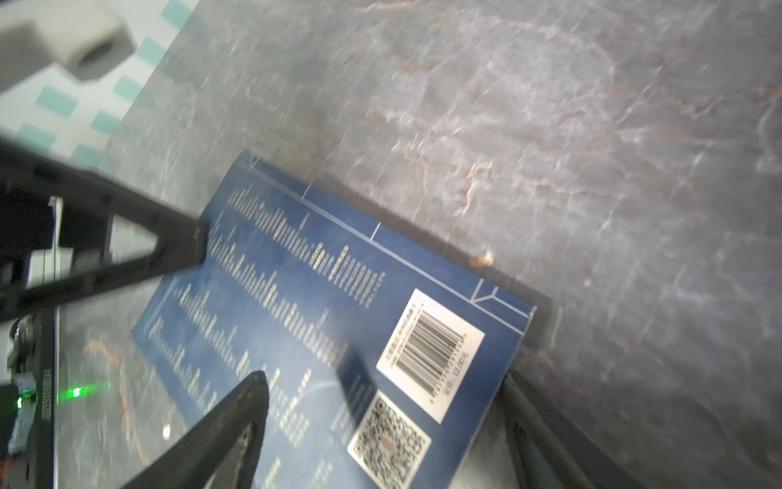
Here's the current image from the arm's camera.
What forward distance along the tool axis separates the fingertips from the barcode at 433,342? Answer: Close to 0.012 m.
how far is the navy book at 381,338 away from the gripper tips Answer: About 0.019 m.
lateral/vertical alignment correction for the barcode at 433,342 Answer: Approximately 0.017 m right and 0.010 m up.
